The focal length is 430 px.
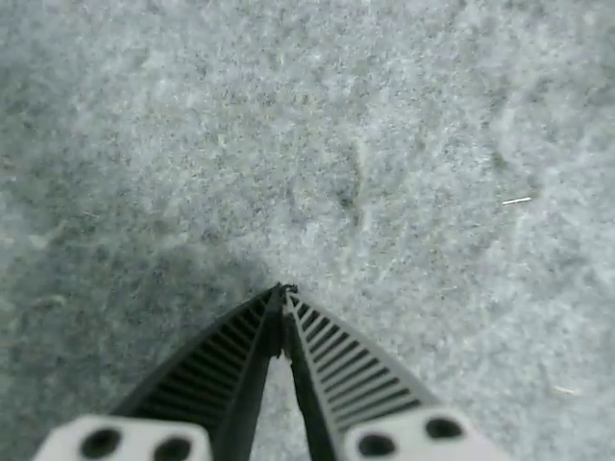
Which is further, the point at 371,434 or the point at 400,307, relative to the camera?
the point at 400,307

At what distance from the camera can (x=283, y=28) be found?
0.142 metres

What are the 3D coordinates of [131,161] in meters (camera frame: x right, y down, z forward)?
(-0.057, -0.022, 0.139)

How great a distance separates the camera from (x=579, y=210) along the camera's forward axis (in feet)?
0.442

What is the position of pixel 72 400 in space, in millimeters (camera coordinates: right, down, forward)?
(-72, 52, 133)

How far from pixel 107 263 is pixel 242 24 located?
0.291ft

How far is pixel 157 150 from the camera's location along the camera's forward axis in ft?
0.458

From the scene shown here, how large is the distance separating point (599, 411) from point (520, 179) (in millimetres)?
74

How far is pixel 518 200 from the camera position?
0.135 metres

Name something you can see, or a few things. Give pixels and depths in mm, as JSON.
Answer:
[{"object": "gray carpet", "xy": [384, 144], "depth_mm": 138}]

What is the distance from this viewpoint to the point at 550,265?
134 mm

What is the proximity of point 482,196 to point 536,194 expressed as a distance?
0.017 meters

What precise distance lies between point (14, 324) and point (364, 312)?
10.9 cm

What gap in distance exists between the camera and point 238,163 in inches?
5.46

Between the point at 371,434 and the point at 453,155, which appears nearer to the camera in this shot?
the point at 371,434

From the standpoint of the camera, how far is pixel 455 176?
13.6cm

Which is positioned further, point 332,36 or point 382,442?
point 332,36

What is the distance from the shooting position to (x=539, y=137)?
0.137 metres
